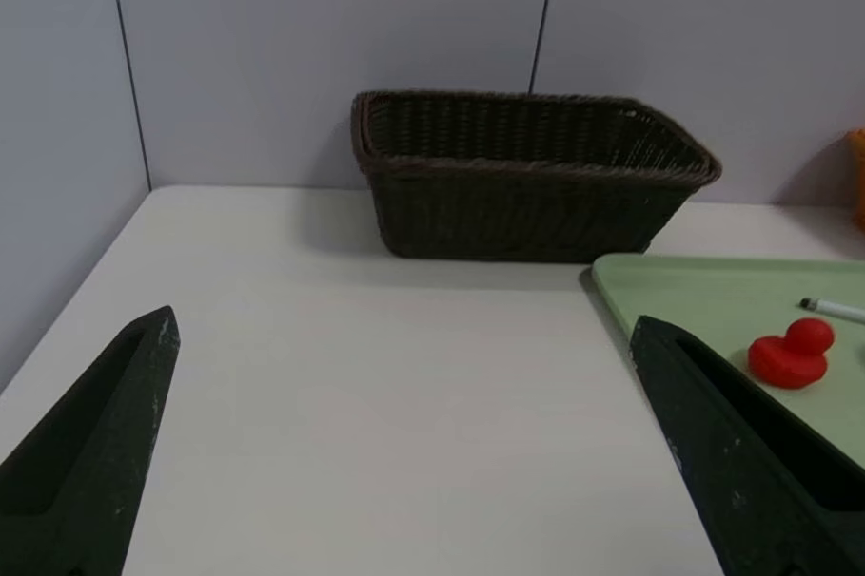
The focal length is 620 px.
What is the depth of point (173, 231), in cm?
58.2
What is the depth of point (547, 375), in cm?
41.4
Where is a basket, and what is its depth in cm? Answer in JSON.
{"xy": [516, 177], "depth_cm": 45.9}
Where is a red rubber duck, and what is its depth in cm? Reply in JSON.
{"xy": [787, 362], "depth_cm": 39.6}
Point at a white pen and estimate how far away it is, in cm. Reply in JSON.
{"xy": [846, 312], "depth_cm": 47.7}
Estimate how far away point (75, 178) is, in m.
0.509
